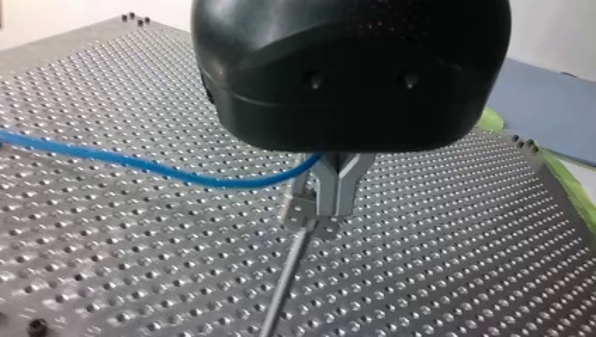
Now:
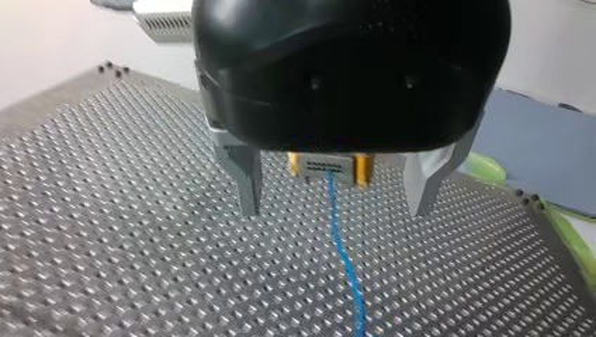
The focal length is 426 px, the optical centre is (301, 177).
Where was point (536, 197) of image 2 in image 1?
[531, 142]
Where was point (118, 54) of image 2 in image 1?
hidden
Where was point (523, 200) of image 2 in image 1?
[518, 143]
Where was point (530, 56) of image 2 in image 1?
[533, 26]
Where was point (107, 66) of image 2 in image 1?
[130, 16]
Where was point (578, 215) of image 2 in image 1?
[574, 161]
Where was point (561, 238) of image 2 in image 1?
[553, 173]
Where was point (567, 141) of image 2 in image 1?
[566, 101]
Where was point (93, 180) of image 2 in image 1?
[123, 93]
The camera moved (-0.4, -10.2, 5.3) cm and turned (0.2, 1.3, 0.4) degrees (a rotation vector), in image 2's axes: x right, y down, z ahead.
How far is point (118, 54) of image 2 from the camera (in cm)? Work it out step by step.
Same point in image 1: hidden, so can't triangulate
Depth by eye: about 116.6 cm
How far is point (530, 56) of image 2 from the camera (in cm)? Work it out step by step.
Same point in image 1: (533, 26)
Lens distortion: small
Without the rotation = (533, 26) rotated by (-0.2, -1.3, -0.4) degrees = (519, 28)
Shift in y = 28 - 56 = -28 px
Pixels from centre = 28 - 177 = -149 px
Depth = (focal length * move down - pixels from centre * move ahead) / shift = (426 * (-10.2) - (-149) * 5.3) / (-28) = (-4345.2 - (-789.7)) / (-28) = -3555.5 / (-28) = 127.0 cm
